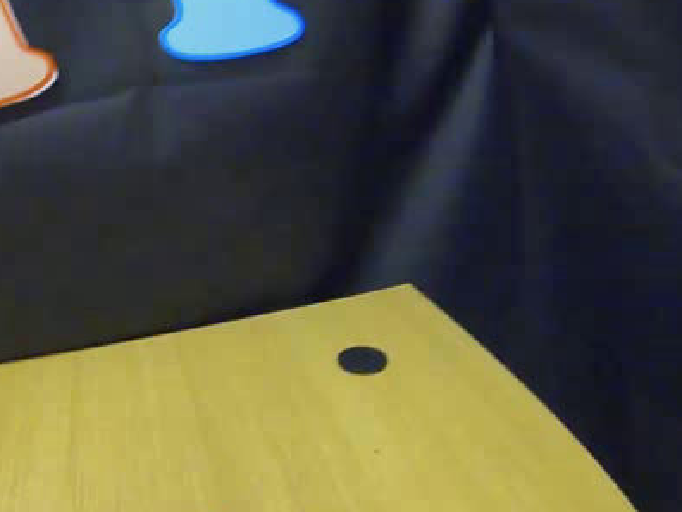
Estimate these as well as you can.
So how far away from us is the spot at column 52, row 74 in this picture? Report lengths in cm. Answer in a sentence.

I'd say 49.6 cm.

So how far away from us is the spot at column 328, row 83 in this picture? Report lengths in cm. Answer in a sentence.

I'd say 63.6 cm.

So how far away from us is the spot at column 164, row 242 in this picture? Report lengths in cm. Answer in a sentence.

I'd say 61.3 cm.

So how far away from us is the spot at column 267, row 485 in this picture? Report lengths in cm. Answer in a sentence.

I'd say 42.4 cm.

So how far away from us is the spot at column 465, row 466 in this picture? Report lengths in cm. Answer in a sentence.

I'd say 45.9 cm.

